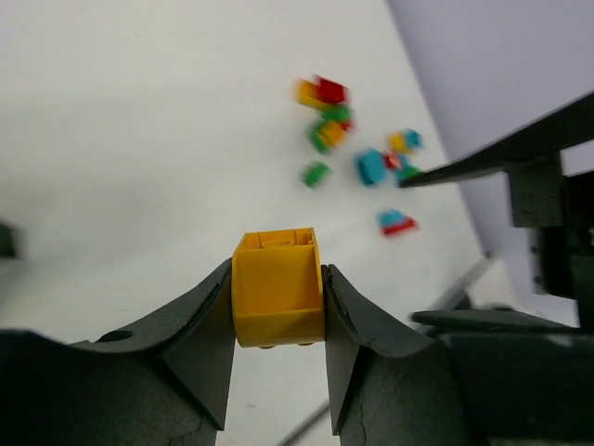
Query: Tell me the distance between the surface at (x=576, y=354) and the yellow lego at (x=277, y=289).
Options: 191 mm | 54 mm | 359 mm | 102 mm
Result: 102 mm
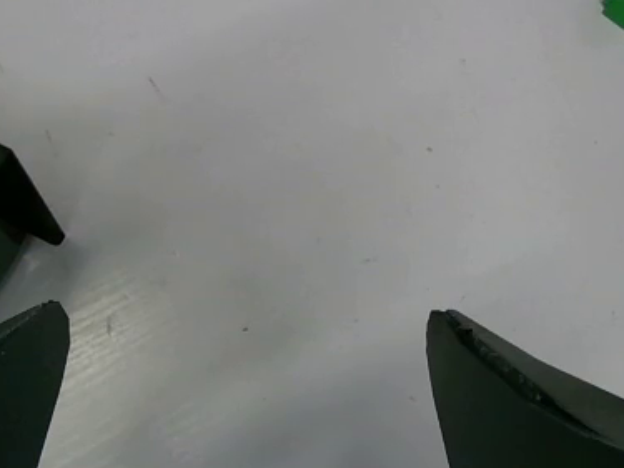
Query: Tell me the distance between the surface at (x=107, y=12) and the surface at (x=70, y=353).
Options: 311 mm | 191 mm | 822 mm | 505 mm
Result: 191 mm
